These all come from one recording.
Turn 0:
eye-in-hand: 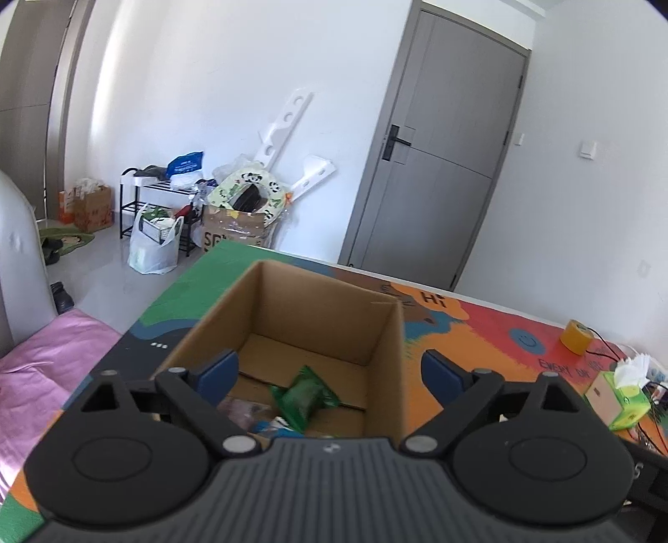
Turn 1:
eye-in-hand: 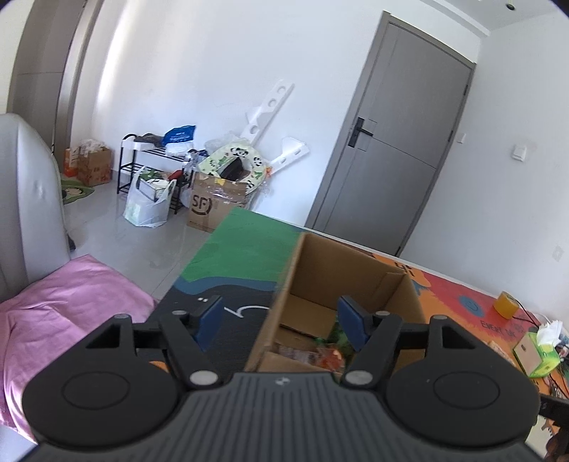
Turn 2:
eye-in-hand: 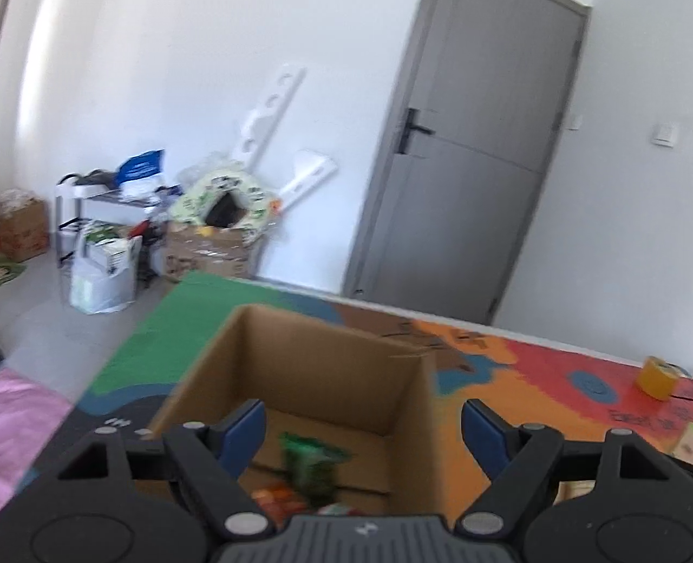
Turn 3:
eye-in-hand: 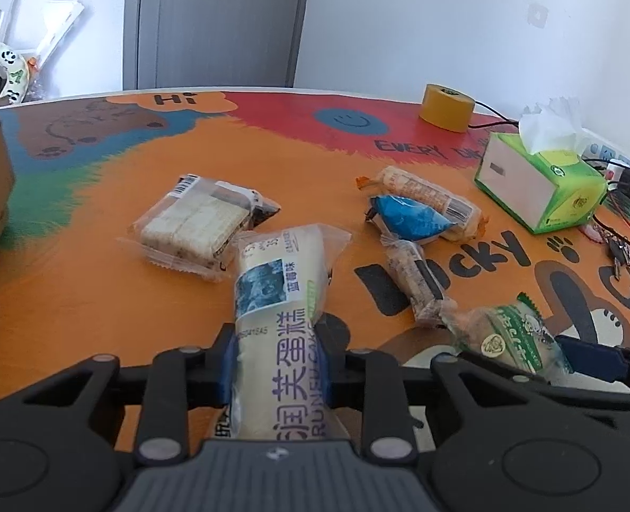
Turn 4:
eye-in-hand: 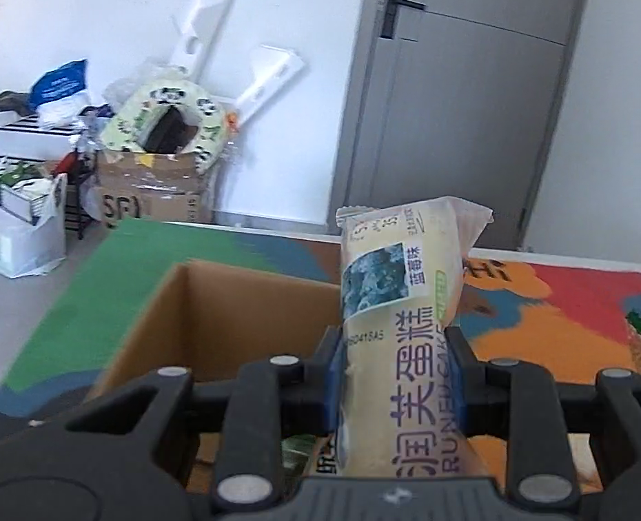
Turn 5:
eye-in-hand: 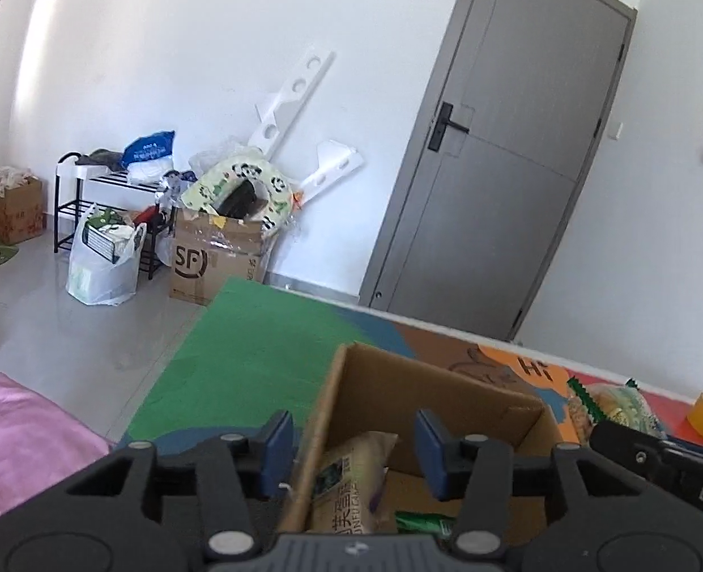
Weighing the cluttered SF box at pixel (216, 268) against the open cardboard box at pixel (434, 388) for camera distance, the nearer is the open cardboard box.
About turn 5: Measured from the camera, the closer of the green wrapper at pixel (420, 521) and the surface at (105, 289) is the green wrapper at pixel (420, 521).
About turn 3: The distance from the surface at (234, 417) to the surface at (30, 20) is 1885 mm.
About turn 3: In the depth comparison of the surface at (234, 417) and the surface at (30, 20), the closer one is the surface at (234, 417).
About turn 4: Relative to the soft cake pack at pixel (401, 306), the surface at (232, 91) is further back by 1677 mm.
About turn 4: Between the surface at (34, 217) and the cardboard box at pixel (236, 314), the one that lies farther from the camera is the surface at (34, 217).
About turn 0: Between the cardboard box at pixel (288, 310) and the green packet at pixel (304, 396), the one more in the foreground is the green packet.
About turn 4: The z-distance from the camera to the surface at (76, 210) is 1848 mm.
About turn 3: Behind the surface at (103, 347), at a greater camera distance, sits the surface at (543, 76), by 555 mm.
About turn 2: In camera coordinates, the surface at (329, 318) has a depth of 538 mm.
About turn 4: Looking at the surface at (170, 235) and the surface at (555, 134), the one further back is the surface at (555, 134).
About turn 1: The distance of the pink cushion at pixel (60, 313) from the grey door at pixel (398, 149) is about 2089 mm.
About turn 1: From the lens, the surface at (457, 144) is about 1590 mm away.
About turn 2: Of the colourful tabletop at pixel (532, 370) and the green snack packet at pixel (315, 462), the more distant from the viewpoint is the colourful tabletop.
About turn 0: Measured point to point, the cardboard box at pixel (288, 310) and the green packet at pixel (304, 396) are 105 mm apart.
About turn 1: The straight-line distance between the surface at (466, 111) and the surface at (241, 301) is 2143 mm.
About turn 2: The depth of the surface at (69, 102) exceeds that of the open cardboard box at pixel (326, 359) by 1363 mm.
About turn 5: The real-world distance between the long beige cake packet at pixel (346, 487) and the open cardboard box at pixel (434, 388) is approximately 87 mm.
